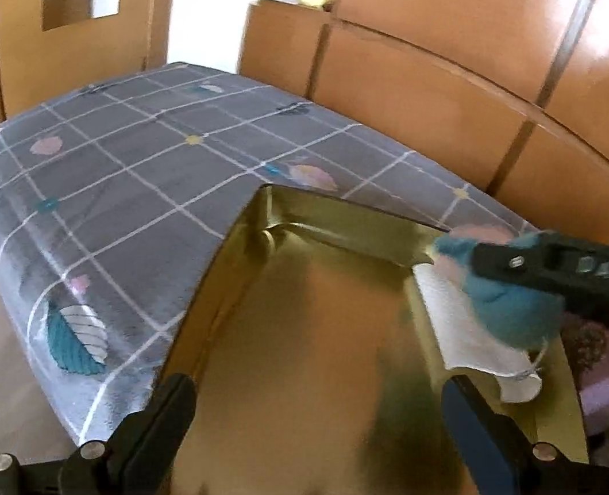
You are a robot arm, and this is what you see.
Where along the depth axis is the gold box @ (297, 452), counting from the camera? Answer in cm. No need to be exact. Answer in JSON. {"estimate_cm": 19}
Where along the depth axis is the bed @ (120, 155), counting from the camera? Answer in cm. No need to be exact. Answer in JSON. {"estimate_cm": 39}
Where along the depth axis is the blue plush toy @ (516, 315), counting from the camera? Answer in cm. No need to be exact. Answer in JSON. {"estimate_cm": 17}
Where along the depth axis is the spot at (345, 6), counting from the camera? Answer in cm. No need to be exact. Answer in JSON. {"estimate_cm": 52}
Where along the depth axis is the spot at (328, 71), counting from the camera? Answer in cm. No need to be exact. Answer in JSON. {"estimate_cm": 61}
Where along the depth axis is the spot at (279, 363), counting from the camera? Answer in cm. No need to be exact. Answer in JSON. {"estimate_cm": 23}
